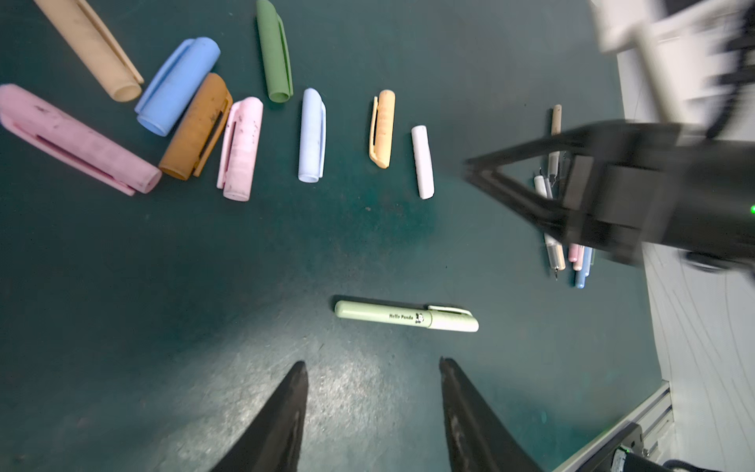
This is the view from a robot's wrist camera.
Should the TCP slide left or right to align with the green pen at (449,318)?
Right
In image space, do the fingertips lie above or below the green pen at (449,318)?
Below
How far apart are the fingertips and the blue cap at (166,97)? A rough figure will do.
6 inches
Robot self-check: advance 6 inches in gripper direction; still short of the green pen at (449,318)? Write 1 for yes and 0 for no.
0
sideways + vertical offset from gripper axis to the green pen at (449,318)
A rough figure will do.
Right 3 inches and down 3 inches
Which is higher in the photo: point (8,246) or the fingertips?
Point (8,246)
